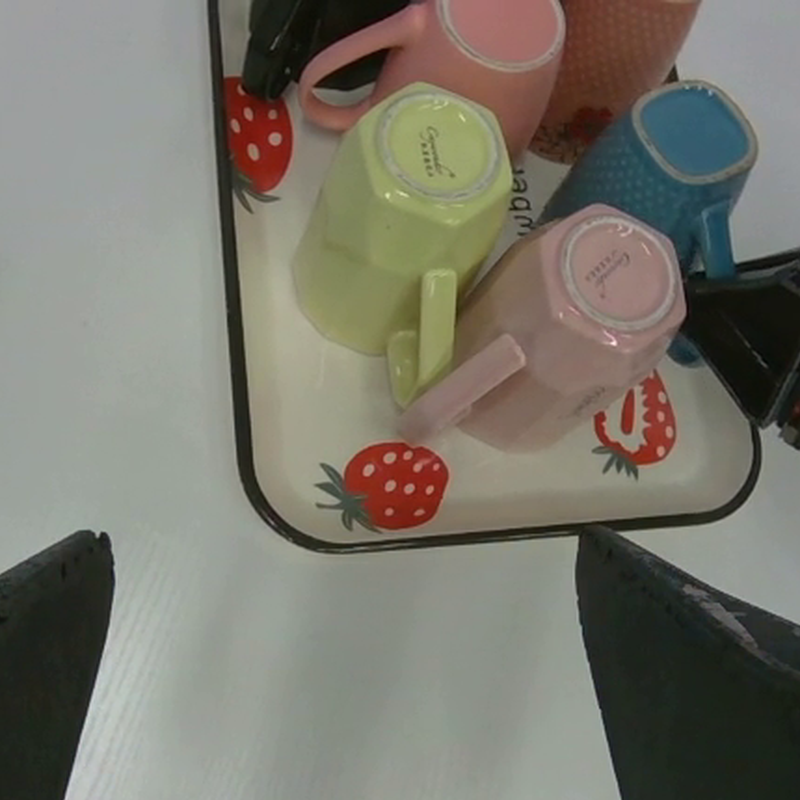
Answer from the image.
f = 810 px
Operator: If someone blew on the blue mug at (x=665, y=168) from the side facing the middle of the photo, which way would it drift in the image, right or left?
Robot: right
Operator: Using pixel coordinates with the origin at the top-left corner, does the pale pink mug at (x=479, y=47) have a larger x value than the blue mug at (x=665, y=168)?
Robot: no
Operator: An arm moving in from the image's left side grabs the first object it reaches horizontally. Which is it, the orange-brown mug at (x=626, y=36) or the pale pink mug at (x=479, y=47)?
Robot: the pale pink mug
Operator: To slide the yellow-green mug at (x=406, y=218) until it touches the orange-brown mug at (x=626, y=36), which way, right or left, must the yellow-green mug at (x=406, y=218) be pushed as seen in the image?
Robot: right
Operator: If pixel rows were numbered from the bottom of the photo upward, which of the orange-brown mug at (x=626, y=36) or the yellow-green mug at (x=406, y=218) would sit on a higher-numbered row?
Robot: the orange-brown mug
